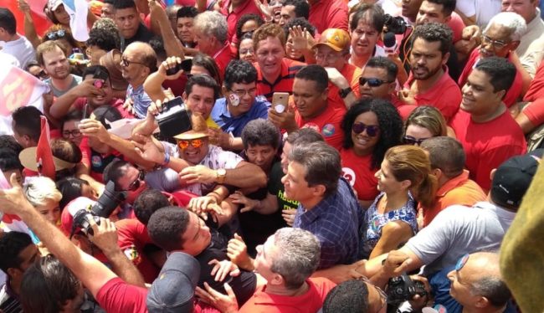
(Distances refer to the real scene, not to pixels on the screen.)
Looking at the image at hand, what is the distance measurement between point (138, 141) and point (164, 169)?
275 millimetres

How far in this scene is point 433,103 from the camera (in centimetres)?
418

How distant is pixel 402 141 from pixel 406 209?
0.84m

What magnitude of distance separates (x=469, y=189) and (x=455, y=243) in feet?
1.61

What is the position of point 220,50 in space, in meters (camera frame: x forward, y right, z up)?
(5.62, -0.53, 1.09)

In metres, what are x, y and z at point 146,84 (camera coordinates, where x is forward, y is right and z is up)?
(4.43, -1.02, 0.58)

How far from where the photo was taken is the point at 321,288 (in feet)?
8.46

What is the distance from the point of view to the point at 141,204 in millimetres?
3111

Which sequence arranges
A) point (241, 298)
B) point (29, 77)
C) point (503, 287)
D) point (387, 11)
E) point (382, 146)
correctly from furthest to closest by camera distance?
point (387, 11) > point (29, 77) > point (382, 146) > point (241, 298) > point (503, 287)

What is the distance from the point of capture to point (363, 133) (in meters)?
3.69

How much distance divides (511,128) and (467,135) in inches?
11.4

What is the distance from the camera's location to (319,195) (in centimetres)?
296

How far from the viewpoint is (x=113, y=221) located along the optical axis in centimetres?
342

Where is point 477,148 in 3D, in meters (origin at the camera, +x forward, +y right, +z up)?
(3.71, 1.40, 0.05)

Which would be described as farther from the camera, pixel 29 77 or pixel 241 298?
pixel 29 77

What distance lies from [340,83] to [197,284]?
2246mm

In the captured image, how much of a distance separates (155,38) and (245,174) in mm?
2848

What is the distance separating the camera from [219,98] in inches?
183

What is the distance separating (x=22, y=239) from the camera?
3125mm

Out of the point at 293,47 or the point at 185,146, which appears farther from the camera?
the point at 293,47

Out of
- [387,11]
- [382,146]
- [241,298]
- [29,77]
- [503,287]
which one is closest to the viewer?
[503,287]

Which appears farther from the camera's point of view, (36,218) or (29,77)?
(29,77)

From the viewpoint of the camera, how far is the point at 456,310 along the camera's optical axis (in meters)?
2.61
